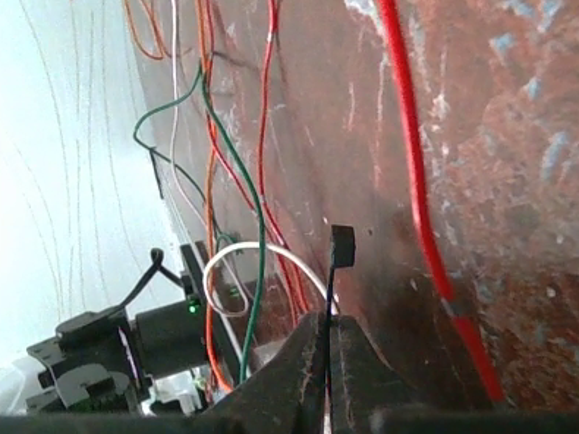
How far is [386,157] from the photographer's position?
0.115 metres

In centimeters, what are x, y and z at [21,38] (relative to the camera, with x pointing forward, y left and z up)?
(64.8, 28.6, 18.9)

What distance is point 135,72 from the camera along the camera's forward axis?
709mm

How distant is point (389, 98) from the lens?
107 millimetres

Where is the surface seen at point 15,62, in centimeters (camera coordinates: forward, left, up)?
(65.6, 29.6, 16.7)

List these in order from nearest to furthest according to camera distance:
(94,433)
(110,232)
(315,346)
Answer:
(94,433)
(315,346)
(110,232)

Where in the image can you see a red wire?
(414,147)

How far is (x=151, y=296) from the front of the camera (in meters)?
0.879

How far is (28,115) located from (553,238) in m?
0.710

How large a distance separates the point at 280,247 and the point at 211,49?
9.3 cm

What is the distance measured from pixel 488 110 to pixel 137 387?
45.2cm

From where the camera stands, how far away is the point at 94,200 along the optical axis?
2.529 ft

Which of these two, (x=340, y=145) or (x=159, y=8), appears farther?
(x=159, y=8)

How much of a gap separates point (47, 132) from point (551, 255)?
28.19 inches

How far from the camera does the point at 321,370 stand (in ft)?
0.329

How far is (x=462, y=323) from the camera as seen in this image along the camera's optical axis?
0.328ft

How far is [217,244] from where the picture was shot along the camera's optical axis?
0.384 metres

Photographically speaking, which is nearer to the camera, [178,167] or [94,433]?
[94,433]
